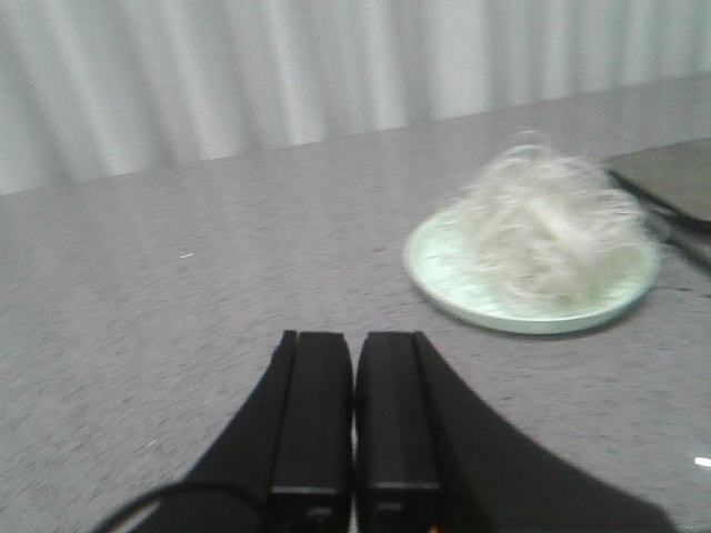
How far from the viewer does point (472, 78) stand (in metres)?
0.81

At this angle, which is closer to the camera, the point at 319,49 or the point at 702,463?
the point at 702,463

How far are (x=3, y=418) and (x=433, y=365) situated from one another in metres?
0.39

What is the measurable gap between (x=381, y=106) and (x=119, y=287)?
46.0cm

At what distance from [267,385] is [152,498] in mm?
25

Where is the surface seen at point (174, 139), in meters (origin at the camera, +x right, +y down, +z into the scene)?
(-0.261, -0.148, 0.788)

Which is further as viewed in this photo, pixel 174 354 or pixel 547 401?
pixel 174 354

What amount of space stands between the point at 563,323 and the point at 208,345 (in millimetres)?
256

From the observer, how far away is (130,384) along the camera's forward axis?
38.8 cm

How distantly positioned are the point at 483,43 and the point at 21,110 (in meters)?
0.64

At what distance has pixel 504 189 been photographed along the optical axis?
409 millimetres

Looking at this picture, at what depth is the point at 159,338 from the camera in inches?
16.96

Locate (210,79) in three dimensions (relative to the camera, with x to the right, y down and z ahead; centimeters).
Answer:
(-19.8, -22.1, 74.3)

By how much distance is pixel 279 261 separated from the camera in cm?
51.2

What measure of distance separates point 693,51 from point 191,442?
917 millimetres

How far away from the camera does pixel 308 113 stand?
786 mm

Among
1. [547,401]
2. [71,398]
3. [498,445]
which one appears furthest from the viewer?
[71,398]

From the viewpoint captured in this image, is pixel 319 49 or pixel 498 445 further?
pixel 319 49

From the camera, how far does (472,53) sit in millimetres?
788

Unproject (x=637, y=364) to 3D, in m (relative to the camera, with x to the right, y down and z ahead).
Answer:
(0.175, 0.077, 0.343)

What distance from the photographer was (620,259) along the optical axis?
15.27 inches

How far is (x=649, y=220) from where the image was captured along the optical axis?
0.46m

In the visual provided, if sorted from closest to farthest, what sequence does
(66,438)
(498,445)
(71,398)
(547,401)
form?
1. (498,445)
2. (547,401)
3. (66,438)
4. (71,398)
